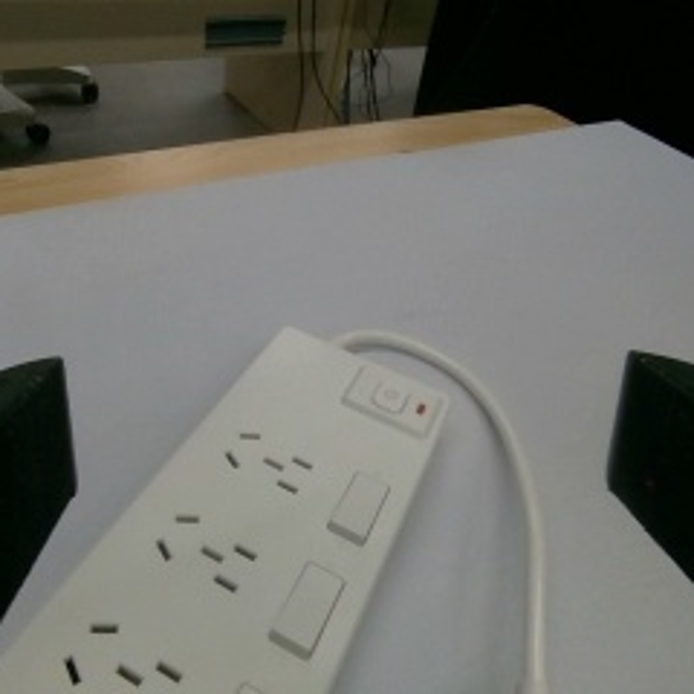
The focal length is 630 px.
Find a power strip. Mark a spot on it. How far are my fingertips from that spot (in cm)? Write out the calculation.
Where the fingertips would meet: pixel (328, 389), depth ~ 11.4 cm
Power strip: pixel (212, 600), depth ~ 19.6 cm
Ahead = object depth - fingertip depth = 19.6 - 11.4 = 8.2 cm
Right of the fingertips ~ -2.9 cm
Down from the fingertips ~ 7.1 cm
Straight-line distance = sqrt(ahead**2 + right**2 + down**2) = sqrt(8.2**2 + (-2.9)**2 + 7.1**2) = 11.2 cm
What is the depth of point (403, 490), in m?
0.24
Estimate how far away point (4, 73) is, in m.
1.92
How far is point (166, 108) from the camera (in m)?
2.07
